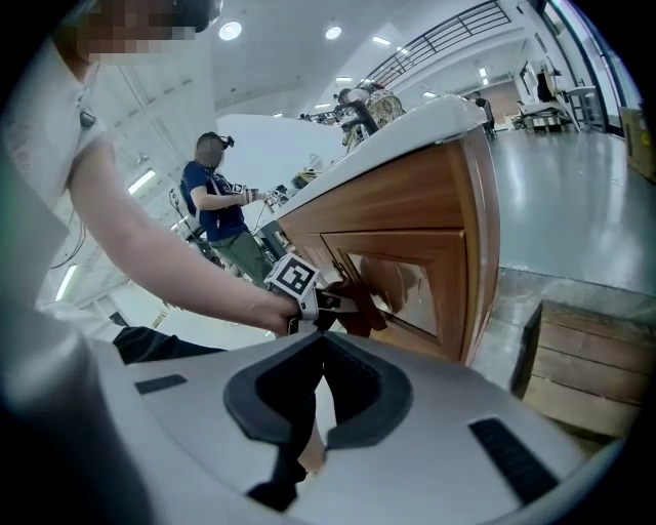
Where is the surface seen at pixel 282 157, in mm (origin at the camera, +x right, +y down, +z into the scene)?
(-1073, -2499, 3304)

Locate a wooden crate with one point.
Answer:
(585, 368)

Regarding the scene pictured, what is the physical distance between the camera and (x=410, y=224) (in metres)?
0.13

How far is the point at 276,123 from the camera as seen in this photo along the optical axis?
316.8cm

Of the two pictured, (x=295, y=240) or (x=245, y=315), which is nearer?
(x=245, y=315)

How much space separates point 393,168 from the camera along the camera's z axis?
0.11m

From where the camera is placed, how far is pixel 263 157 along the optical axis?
3.10 meters

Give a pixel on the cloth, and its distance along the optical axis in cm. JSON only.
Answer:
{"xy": [361, 313], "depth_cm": 31.2}

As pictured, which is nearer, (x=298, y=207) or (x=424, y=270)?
(x=424, y=270)

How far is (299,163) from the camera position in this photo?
3511 mm

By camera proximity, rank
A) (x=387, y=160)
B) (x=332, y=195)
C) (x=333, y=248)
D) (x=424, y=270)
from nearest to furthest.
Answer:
(x=387, y=160) < (x=424, y=270) < (x=332, y=195) < (x=333, y=248)

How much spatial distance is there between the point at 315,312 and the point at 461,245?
0.22 metres

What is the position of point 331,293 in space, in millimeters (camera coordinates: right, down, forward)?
(9, 63, 288)

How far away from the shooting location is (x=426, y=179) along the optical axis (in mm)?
94

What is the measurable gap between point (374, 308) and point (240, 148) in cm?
418.2

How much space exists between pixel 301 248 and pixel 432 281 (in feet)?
1.46

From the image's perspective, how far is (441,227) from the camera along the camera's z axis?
0.11 m

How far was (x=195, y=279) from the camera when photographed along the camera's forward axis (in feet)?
0.64

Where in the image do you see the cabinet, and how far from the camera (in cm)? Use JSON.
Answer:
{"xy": [410, 209], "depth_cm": 12.3}

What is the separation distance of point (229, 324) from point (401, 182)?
8.364 feet
